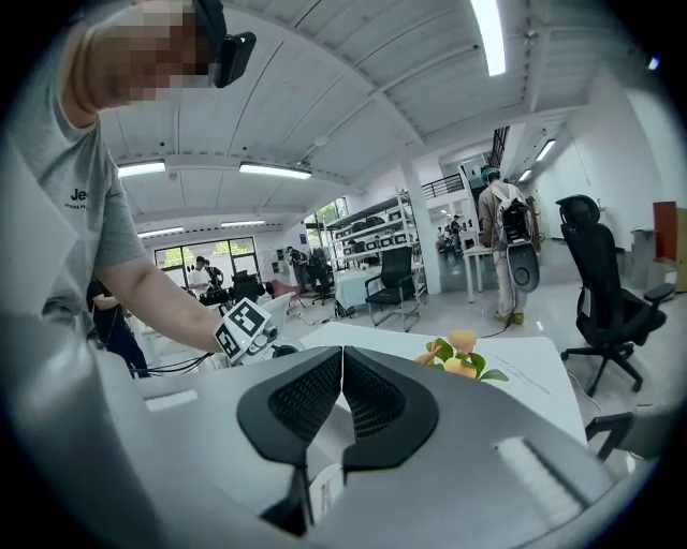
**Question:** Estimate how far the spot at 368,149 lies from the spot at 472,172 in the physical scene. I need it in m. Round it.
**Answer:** 8.6

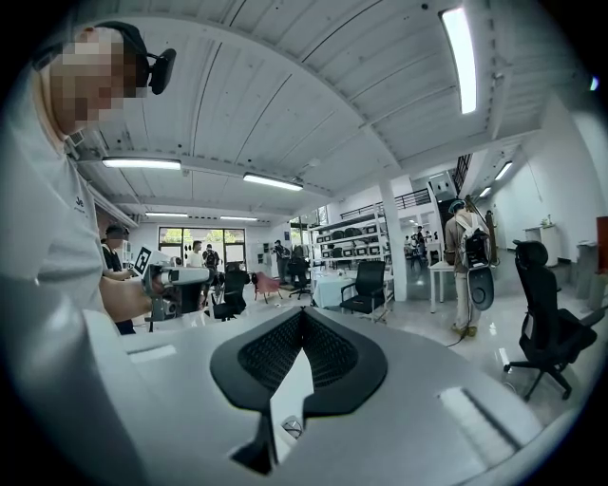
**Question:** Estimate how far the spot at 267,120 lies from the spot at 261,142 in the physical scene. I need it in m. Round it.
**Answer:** 0.4

